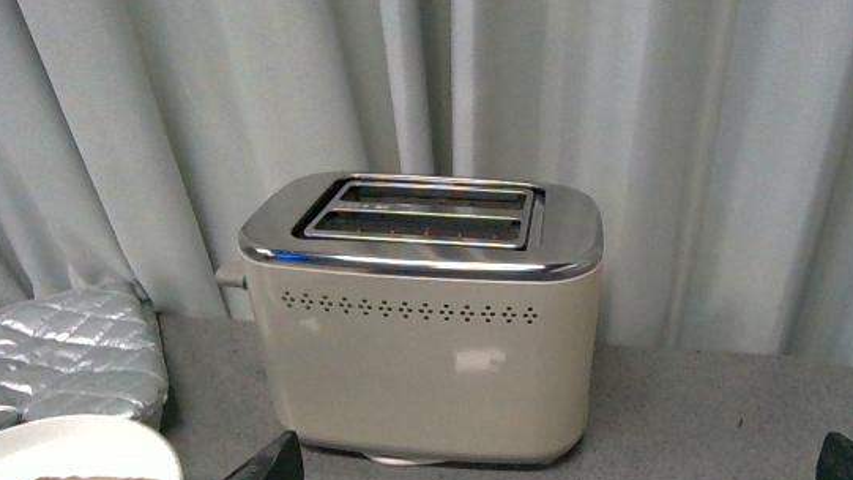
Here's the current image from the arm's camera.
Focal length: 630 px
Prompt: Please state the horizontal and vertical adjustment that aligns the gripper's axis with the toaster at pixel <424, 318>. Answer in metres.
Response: Shift 0.055 metres left and 0.140 metres down.

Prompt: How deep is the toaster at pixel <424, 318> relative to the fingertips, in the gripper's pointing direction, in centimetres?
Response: About 27.4 centimetres.

